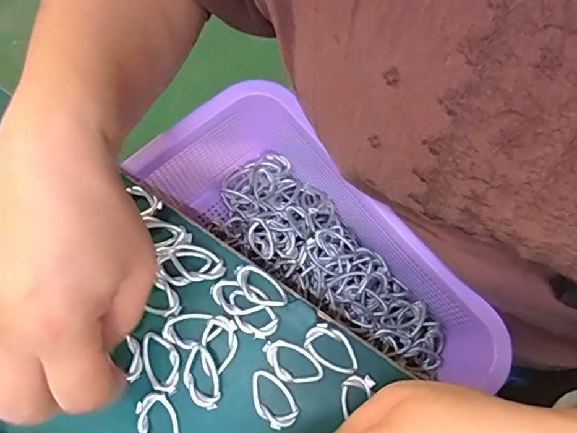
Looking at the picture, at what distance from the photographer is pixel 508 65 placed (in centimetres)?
16.7

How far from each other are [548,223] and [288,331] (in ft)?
0.456

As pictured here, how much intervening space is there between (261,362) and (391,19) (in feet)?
0.586

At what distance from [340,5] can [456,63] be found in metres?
0.052

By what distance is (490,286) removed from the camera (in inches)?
11.49

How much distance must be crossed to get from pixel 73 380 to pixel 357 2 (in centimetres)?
18.6

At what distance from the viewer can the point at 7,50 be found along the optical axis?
3.692 ft

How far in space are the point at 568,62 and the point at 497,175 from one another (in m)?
0.047

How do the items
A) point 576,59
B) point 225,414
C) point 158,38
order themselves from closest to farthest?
point 576,59 → point 225,414 → point 158,38

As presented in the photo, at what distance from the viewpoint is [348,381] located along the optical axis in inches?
9.69

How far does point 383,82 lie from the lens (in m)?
0.190

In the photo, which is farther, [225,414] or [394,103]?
[225,414]

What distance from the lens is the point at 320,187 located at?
36.4 centimetres

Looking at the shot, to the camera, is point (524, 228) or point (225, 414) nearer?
point (524, 228)

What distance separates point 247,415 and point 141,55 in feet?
0.663

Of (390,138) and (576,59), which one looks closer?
(576,59)

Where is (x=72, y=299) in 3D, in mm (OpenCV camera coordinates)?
(-83, 32, 180)

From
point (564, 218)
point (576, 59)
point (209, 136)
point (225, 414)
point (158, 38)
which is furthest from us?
point (209, 136)

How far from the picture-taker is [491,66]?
0.554 ft

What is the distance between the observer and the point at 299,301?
0.855 feet

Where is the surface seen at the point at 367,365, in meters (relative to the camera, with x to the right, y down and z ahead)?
(0.042, 0.081, 0.251)

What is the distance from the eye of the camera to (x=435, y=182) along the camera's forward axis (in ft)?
0.677

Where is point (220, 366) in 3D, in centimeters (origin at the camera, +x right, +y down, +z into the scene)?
(-3.7, 8.1, 25.1)
